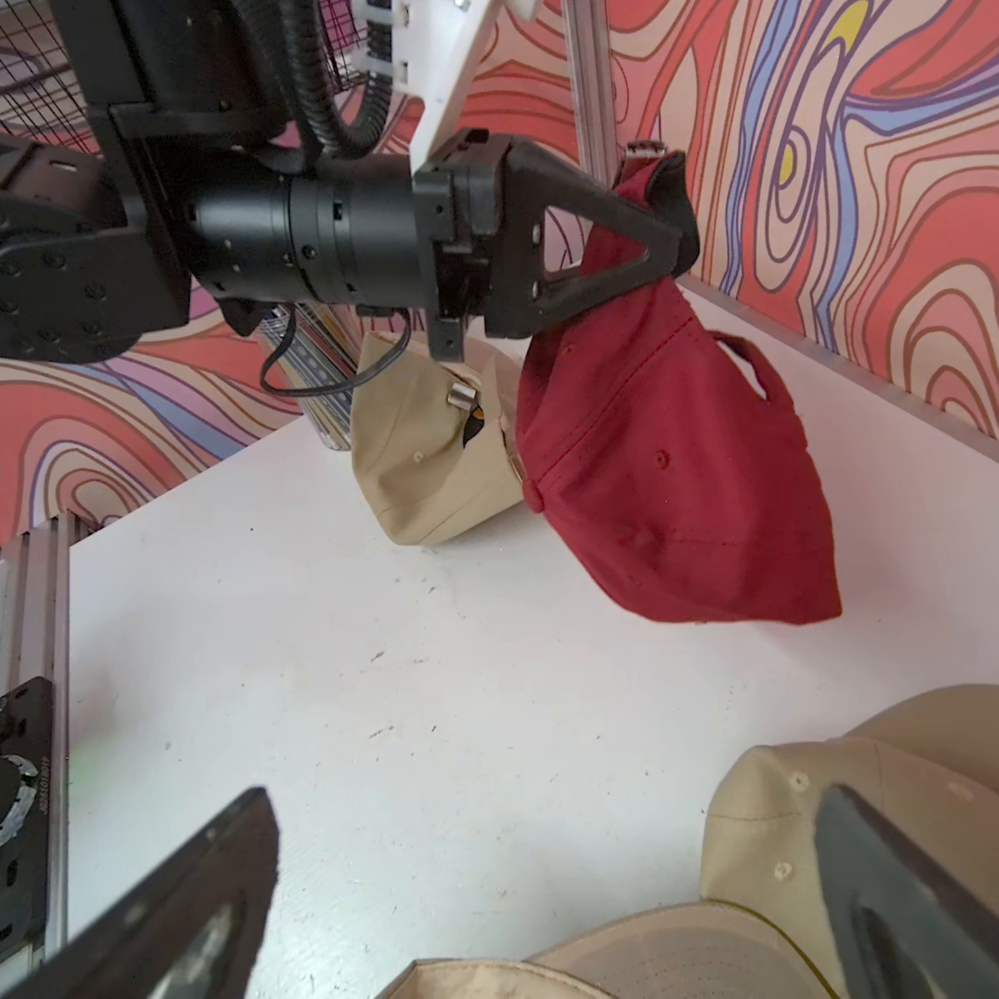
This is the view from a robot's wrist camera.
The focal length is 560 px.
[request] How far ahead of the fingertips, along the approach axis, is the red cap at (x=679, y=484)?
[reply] Looks like 169 millimetres.
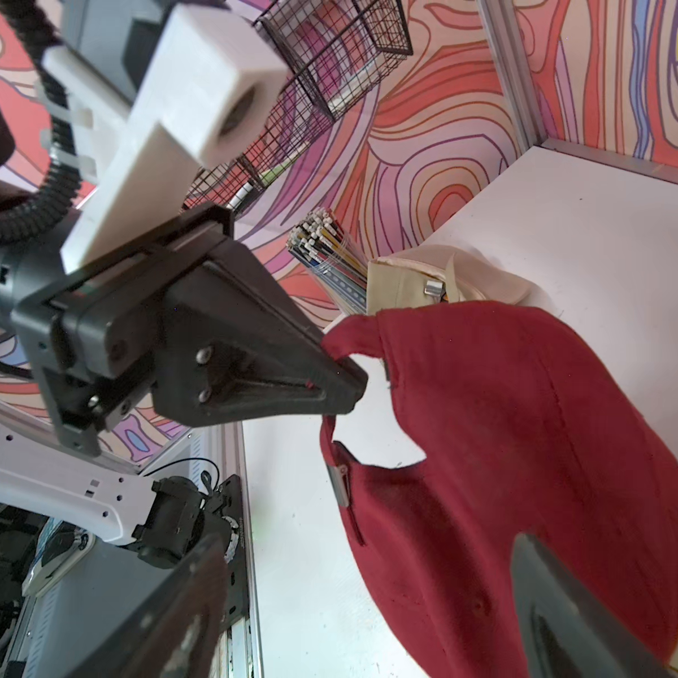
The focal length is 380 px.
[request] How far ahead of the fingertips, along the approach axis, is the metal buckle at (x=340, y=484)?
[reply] Looks like 54 millimetres.
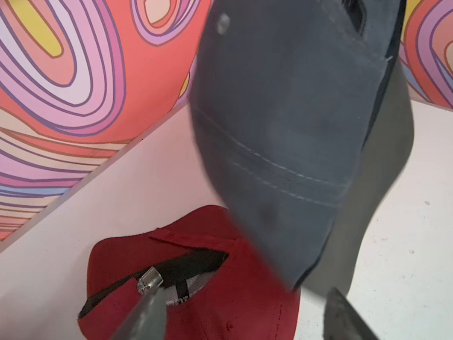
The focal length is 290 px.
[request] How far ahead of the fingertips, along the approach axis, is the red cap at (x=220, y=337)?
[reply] Looks like 99 millimetres.
